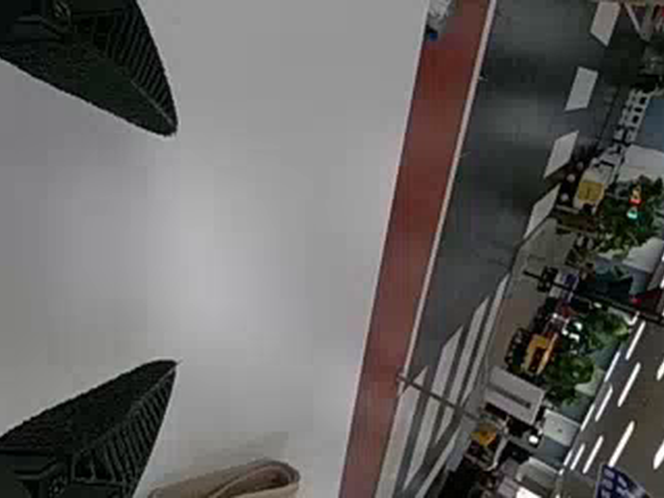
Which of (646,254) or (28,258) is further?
(646,254)

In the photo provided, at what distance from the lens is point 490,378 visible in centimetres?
710.6

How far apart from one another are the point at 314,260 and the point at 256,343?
99 millimetres

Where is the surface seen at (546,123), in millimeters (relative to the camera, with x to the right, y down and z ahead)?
(2531, -1479, 5141)

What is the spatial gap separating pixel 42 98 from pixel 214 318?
20.3 centimetres

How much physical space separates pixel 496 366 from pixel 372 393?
4.66 metres

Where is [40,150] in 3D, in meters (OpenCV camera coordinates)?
(-0.146, -0.050, 0.232)

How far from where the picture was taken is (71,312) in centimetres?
27.2

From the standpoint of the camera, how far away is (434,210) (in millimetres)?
3202

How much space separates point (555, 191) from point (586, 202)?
1188 millimetres

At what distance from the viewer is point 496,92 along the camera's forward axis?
336.8 cm

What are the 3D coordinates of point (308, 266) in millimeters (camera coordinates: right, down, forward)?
(-23, 18, 453)

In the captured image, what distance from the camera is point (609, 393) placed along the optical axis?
9177mm

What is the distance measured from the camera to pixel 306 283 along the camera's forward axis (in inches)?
18.13

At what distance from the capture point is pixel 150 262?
12.00 inches

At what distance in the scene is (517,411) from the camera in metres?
6.77

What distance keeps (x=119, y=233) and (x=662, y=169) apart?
1382.3cm

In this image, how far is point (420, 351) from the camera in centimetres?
405.8

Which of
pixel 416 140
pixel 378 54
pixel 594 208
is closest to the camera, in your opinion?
pixel 378 54

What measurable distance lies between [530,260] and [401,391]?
3.96 meters

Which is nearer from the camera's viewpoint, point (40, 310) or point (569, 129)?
point (40, 310)

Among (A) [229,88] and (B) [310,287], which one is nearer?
(A) [229,88]

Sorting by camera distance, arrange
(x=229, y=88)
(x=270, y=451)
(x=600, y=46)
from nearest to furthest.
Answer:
(x=229, y=88), (x=270, y=451), (x=600, y=46)
